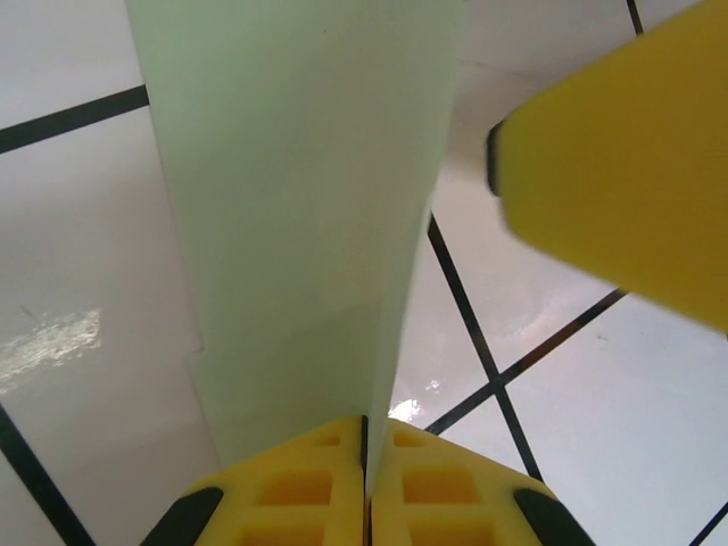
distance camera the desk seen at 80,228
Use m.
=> 0.087 m
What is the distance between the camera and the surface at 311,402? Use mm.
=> 105 mm
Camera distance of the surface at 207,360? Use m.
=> 0.096 m
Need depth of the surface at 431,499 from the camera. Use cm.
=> 7.1 cm
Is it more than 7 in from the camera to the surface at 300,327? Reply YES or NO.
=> NO
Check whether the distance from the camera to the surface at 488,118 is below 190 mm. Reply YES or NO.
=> YES
